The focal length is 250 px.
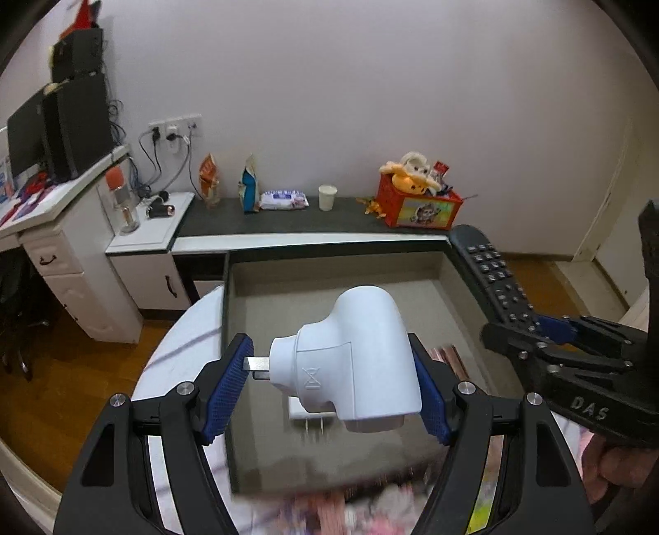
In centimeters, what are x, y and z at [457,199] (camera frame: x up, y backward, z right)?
(30.2, -93.9, 56.8)

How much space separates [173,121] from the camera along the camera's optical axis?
751 millimetres

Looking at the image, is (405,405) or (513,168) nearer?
(405,405)

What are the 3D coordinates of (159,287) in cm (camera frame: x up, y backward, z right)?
(-6.5, -86.0, -65.1)

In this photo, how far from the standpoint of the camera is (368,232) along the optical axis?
947 millimetres

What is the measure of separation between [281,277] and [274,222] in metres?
0.675

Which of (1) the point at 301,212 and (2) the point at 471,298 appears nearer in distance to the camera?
(2) the point at 471,298

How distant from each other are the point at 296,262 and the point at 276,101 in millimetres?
830

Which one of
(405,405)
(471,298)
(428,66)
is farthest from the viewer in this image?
(428,66)

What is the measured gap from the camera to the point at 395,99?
83.3 centimetres

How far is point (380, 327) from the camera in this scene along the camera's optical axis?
84 millimetres

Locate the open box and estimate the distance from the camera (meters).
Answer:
(455, 276), 0.296 meters

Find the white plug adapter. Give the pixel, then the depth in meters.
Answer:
(356, 362), 0.078 meters

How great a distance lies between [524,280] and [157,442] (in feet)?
7.059

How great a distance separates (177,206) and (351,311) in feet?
3.427

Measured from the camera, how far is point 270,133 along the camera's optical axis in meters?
0.889

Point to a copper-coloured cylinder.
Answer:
(447, 358)

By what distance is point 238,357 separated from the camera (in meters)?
0.095

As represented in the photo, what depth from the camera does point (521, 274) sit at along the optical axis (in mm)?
1538

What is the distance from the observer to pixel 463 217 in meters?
1.307
